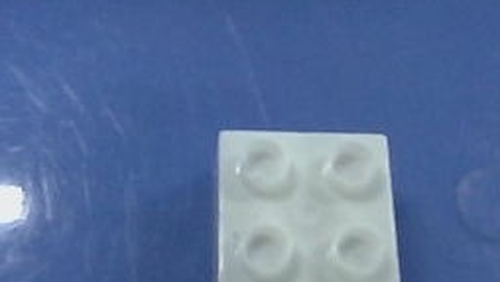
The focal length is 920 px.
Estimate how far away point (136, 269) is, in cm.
17.9
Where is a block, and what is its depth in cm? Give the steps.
Location: (306, 225)
Edge pixels: (219, 216), (392, 216)
Span in the image = 392 − 219 = 173 px
Actual span ≈ 3.1 cm
Depth = focal length × actual span / span in the image = 920 × 3.1 / 173 = 16.5 cm
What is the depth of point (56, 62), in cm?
20.0
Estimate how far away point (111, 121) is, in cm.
19.4
